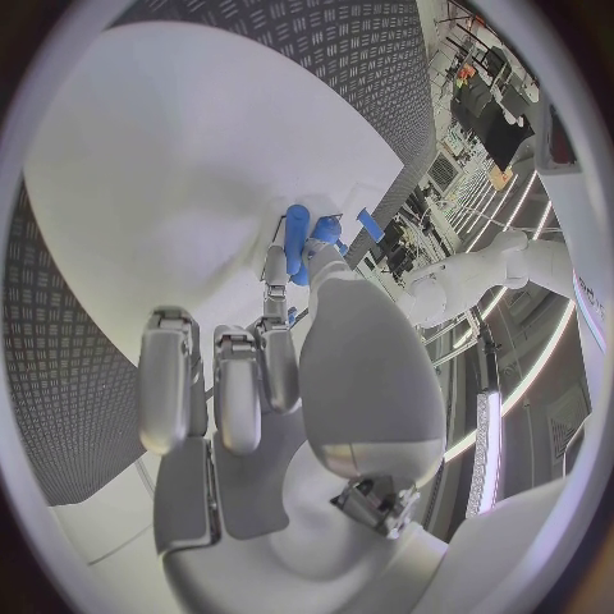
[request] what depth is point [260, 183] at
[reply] 3.3in.
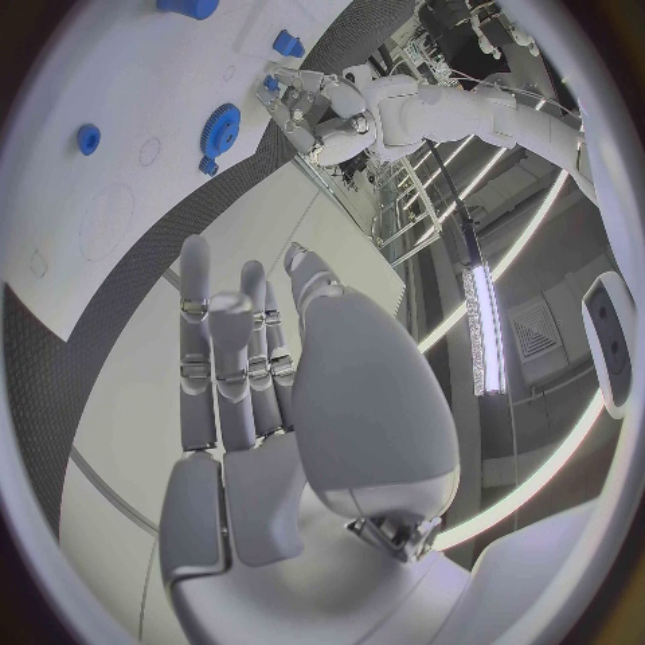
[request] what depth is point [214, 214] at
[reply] 13.5in.
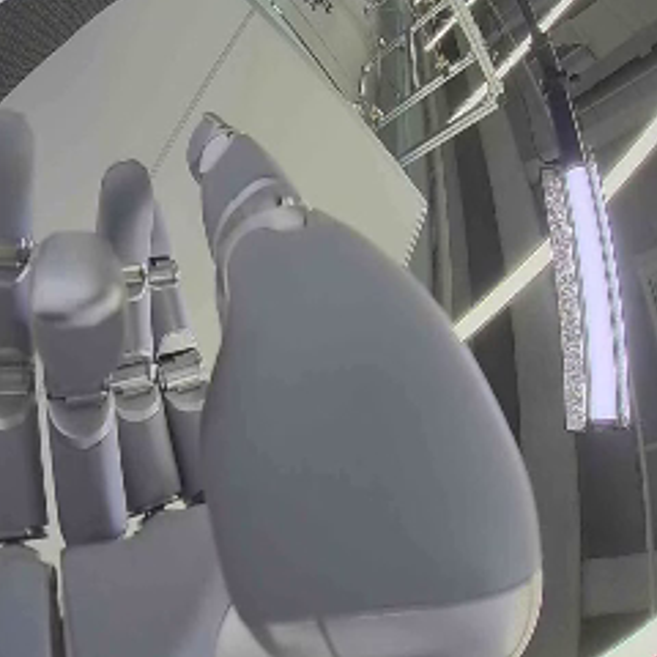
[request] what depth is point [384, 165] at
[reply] 48.3in.
